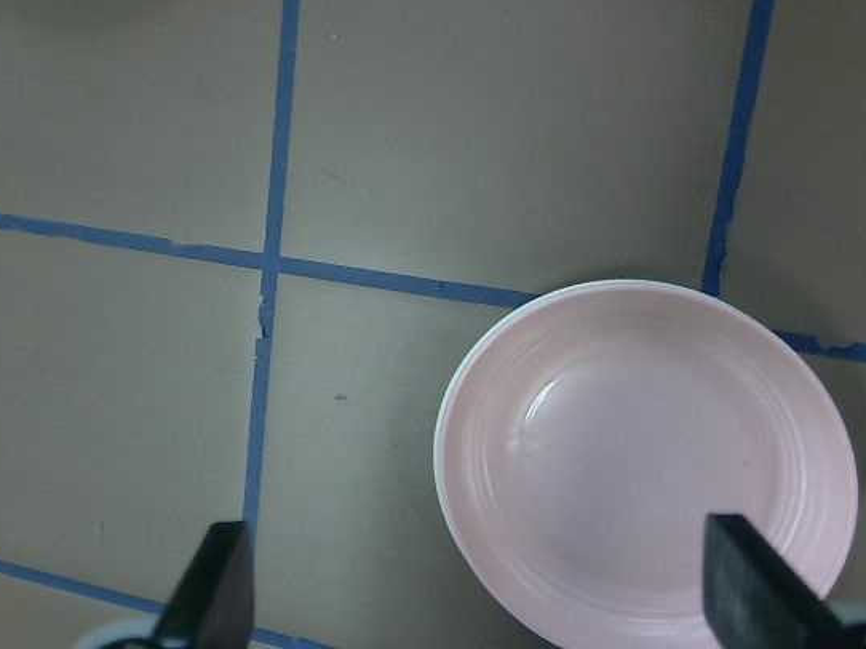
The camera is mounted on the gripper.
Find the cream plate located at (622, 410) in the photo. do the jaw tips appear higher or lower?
Lower.
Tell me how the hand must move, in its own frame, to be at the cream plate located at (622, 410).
9.7 centimetres right, then 4.5 centimetres down, then 23.4 centimetres forward.
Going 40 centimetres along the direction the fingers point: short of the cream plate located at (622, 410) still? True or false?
False.
